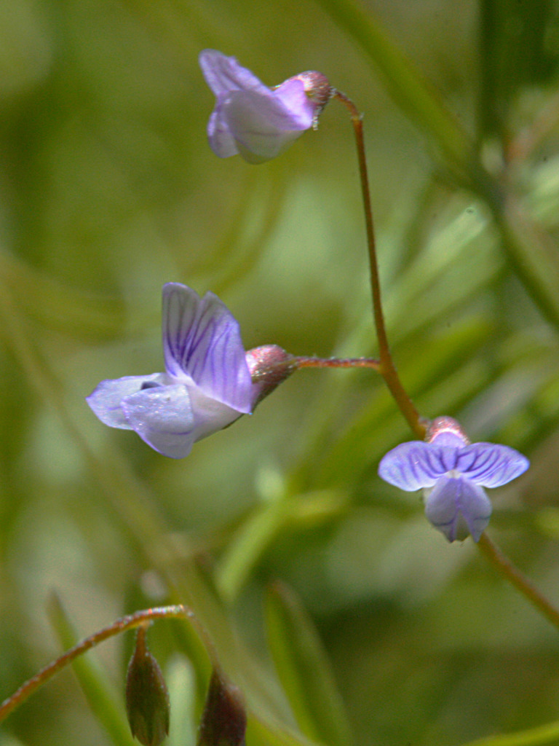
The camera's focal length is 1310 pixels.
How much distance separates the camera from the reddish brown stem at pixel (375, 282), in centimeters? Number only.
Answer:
4.4
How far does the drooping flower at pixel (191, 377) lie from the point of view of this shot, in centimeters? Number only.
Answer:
4.6
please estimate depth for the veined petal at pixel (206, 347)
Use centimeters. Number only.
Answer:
4.4
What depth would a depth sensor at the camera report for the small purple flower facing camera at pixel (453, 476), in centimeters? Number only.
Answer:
4.4
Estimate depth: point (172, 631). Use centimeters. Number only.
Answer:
5.5
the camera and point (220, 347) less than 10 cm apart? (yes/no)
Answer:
yes
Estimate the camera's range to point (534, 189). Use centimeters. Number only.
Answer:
6.2
